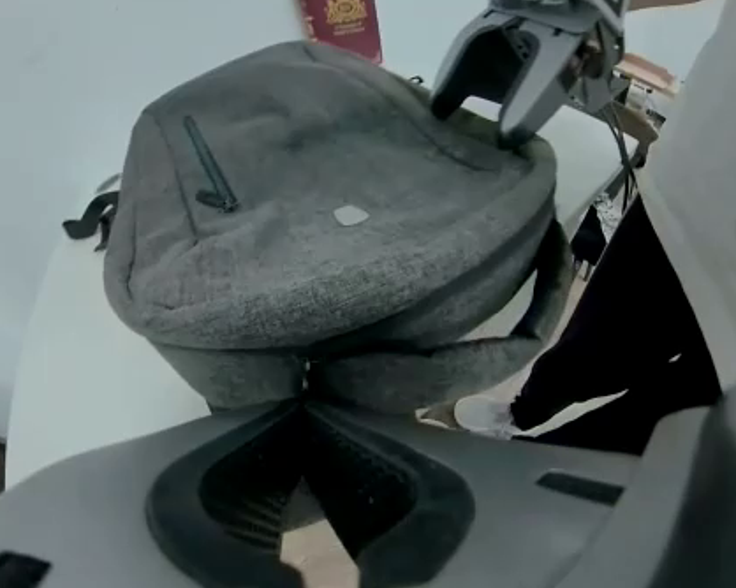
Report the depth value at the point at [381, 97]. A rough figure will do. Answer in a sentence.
The point at [381, 97] has a depth from the camera of 9 in.

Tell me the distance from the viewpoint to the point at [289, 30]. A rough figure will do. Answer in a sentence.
The distance between the lens and the point at [289, 30] is 16 in.

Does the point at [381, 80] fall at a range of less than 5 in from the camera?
no

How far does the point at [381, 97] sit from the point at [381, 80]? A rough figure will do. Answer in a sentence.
The vector from the point at [381, 80] to the point at [381, 97] has a length of 1 in.

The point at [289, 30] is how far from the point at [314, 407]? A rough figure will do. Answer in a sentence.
The direct distance between the point at [314, 407] and the point at [289, 30] works out to 27 in.

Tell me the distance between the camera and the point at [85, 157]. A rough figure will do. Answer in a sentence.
In camera coordinates, the point at [85, 157] has a depth of 12 in.

